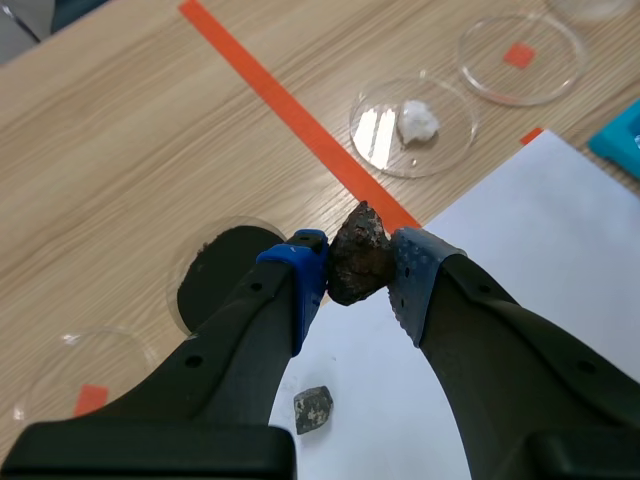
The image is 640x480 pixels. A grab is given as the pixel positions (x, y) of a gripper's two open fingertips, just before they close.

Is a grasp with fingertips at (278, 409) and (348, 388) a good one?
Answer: Yes

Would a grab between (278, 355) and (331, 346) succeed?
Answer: No

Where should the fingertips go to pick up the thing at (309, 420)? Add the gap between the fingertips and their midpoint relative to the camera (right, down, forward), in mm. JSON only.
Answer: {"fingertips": [[314, 366], [317, 454]], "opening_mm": 46, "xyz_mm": [-4, 91, 220]}

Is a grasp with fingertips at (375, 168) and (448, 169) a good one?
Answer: No

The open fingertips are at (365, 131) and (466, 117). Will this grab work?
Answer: Yes

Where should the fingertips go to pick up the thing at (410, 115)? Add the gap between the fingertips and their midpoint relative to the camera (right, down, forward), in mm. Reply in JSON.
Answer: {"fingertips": [[382, 123], [452, 128]], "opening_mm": 50, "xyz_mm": [68, -88, 286]}

